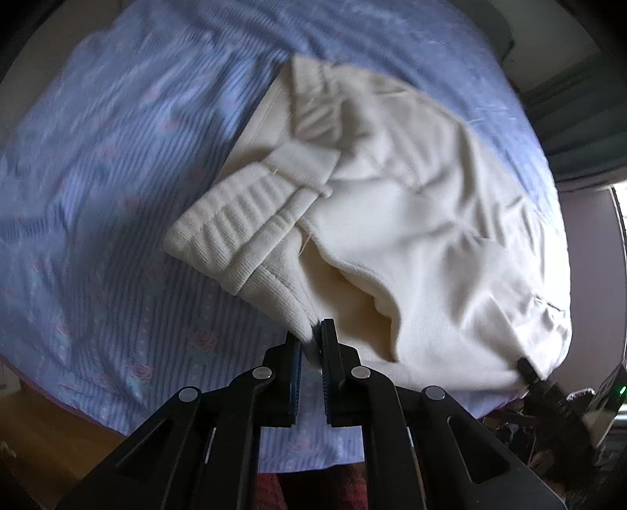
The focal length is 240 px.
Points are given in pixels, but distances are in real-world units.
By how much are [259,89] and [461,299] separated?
1.105 feet

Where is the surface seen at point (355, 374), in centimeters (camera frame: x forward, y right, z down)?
(7.7, 1.6, 3.7)

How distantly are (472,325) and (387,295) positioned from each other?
0.476 ft

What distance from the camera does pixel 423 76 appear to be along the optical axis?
0.314 meters

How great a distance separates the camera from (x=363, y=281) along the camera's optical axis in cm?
17.5

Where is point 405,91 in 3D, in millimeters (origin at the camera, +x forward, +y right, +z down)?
(271, 143, -263)

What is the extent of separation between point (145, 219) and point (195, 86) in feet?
0.591

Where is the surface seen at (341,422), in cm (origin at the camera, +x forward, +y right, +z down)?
(6.7, 1.1, 5.1)

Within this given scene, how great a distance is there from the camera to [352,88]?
0.808ft

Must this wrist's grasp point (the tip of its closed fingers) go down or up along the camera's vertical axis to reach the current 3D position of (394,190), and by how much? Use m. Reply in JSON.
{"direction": "up", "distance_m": 0.115}

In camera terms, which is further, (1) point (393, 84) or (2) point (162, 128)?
(1) point (393, 84)

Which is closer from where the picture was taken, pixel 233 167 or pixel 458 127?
pixel 233 167

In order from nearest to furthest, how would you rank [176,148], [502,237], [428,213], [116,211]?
[116,211] < [176,148] < [428,213] < [502,237]

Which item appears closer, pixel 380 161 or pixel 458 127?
pixel 380 161

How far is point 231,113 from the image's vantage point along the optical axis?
217mm

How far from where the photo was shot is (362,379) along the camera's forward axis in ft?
0.242

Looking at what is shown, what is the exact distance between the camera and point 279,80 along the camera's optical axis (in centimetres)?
23.1

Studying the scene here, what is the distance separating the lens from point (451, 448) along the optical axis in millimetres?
41

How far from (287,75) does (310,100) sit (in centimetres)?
5.7

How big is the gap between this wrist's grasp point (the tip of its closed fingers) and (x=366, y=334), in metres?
0.071

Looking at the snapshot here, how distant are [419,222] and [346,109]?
154mm

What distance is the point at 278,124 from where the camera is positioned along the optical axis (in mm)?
220

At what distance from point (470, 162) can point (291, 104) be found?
0.908ft

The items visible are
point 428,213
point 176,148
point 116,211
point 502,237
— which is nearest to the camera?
point 116,211

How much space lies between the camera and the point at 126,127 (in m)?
0.185

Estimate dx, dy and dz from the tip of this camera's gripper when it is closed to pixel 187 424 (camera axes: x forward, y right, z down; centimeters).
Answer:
(-7.9, -3.5, 1.0)

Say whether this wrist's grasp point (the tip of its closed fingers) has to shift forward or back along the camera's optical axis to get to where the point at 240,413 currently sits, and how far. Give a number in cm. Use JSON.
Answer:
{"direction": "back", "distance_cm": 7.2}
